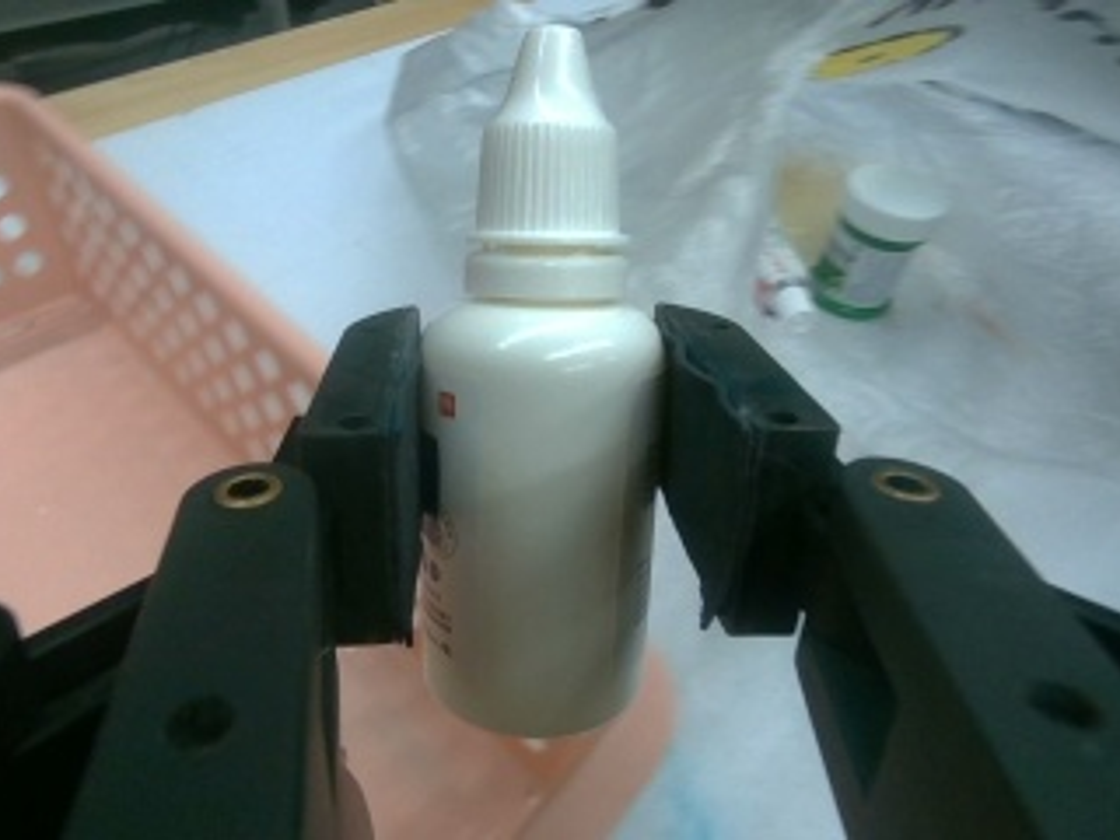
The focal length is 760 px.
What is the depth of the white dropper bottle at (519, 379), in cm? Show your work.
Actual size ~ 3.1 cm
Opposite edges: (426, 375), (661, 387)
Size in pixels = sqrt((661 - 426)**2 + (387 - 375)**2) = 235 px
Distance = focal length * actual size / size in pixels = 760 * 3.1 / 235 = 10.0 cm
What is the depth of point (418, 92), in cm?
40.3
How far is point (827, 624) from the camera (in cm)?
7.7
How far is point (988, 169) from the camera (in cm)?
42.5
